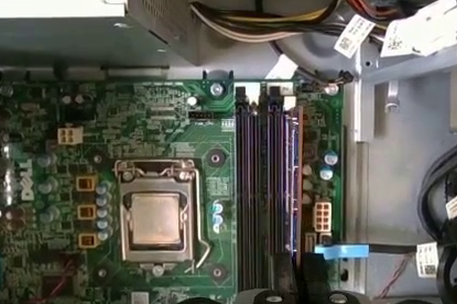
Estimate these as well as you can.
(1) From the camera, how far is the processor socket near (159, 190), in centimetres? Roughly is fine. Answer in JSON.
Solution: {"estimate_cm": 27}
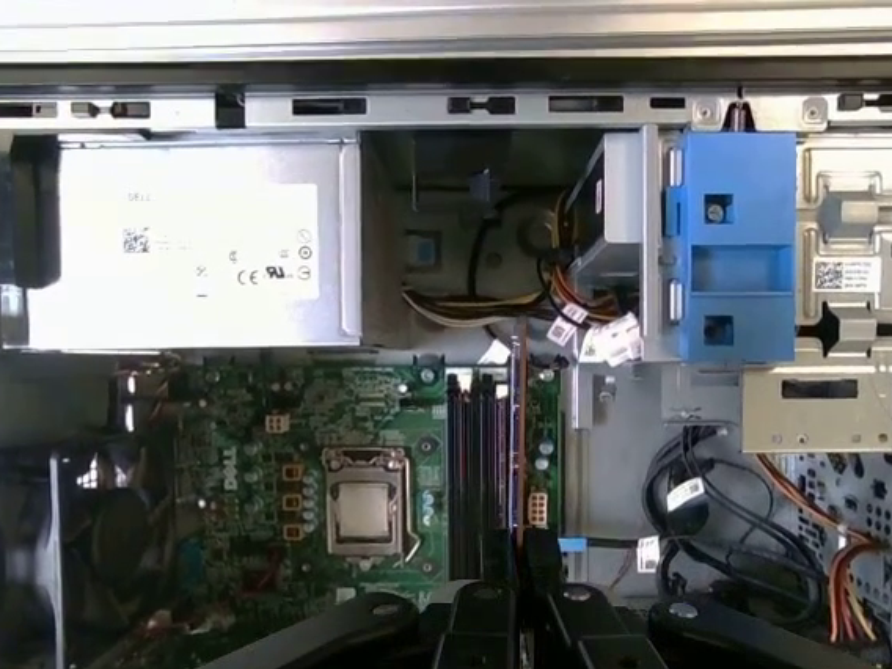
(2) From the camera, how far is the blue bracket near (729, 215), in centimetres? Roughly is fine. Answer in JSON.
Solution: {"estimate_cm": 22}
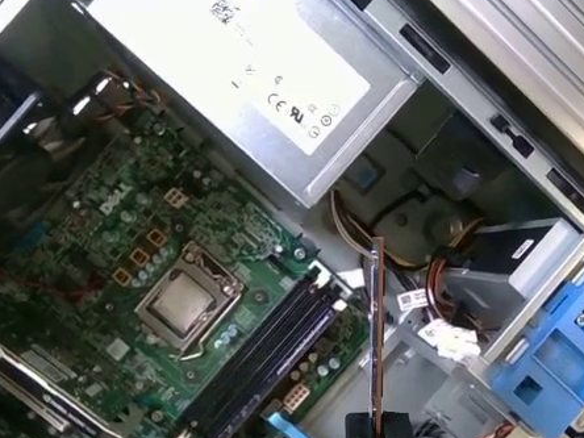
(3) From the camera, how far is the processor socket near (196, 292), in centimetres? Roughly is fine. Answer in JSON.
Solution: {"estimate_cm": 37}
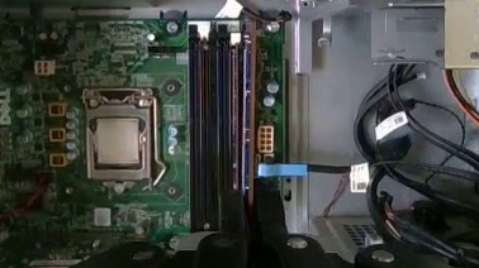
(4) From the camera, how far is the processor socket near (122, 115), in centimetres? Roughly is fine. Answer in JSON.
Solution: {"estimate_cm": 36}
